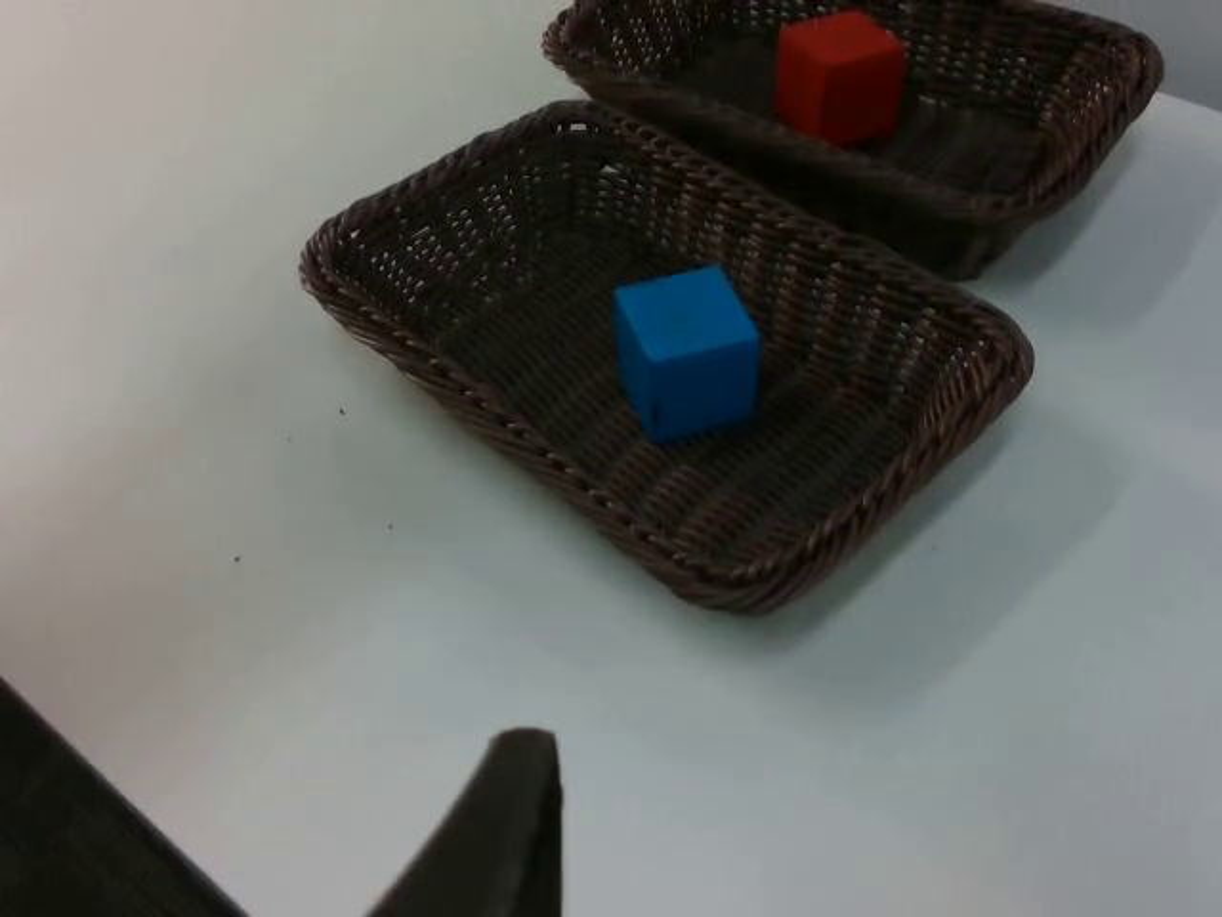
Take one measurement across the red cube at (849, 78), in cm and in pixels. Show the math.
Physical span ≈ 6.6 cm
Opposite edges: (777, 74), (901, 81)
Span in the image = √((901 − 777)² + (81 − 74)²) = 124 px
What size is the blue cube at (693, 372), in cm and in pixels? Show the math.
Physical span ≈ 6.9 cm
Opposite edges: (671, 275), (707, 430)
Span in the image = √((707 − 671)² + (430 − 275)²) = 159 px
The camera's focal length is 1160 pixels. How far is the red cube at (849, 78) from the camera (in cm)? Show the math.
Depth = focal length × physical span ÷ span in the image = 1160 × 6.6 ÷ 124 = 61.7 cm
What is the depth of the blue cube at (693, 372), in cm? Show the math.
Depth = focal length × physical span ÷ span in the image = 1160 × 6.9 ÷ 159 = 50.3 cm
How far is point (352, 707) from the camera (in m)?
0.447
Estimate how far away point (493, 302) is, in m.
0.578
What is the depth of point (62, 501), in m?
0.521
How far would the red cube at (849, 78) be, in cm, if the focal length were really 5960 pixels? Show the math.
Depth = focal length × physical span ÷ span in the image = 5960 × 6.6 ÷ 124 = 317.2 cm
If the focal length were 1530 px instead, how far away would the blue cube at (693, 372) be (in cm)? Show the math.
Depth = focal length × physical span ÷ span in the image = 1530 × 6.9 ÷ 159 = 66.4 cm
